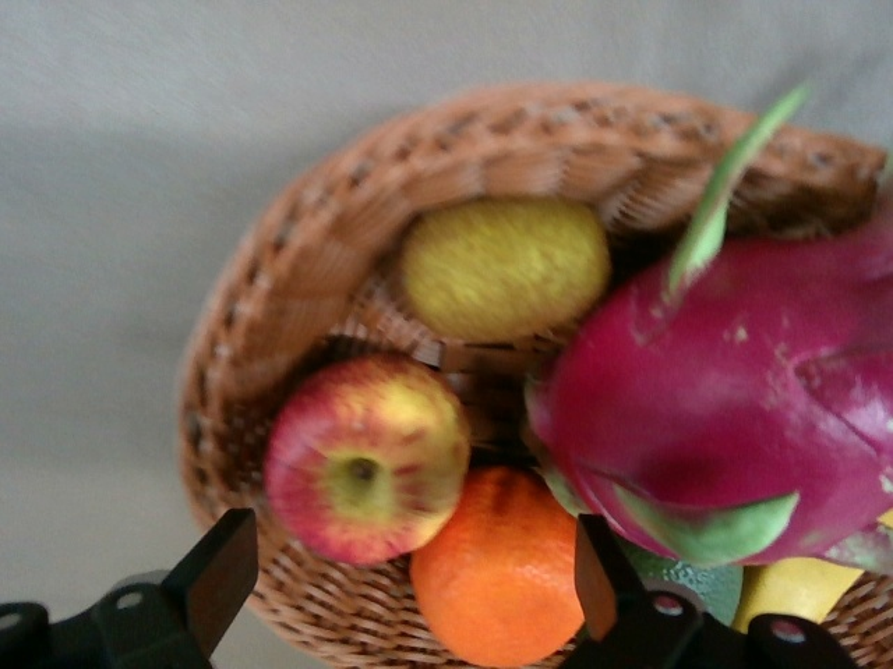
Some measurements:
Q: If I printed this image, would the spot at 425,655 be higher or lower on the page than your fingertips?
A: The spot at 425,655 is lower in the image.
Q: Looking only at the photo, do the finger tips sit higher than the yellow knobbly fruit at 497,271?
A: No.
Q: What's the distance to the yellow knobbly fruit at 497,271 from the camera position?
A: It's 15.7 cm away.
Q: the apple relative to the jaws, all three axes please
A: About 1.5 cm to the left, 3.0 cm up and 0.8 cm forward.
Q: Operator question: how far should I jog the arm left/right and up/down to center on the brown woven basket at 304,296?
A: 3.8 cm to the left and 7.5 cm up, then it's aligned.
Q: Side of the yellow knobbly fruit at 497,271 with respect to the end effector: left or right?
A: Right, judging by the image.
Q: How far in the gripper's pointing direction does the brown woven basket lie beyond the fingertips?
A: 2.1 cm in the pointing direction.
